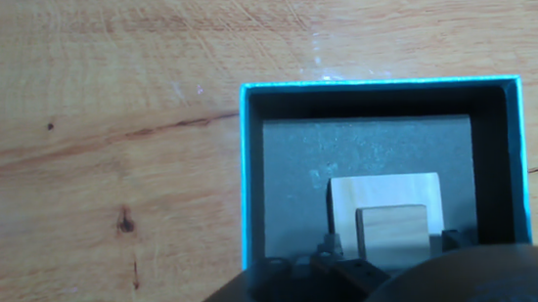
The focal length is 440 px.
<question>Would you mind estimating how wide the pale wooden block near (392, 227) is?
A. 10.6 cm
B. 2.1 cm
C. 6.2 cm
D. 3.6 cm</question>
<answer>D</answer>
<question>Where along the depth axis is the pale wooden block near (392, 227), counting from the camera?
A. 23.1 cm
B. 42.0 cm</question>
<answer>A</answer>
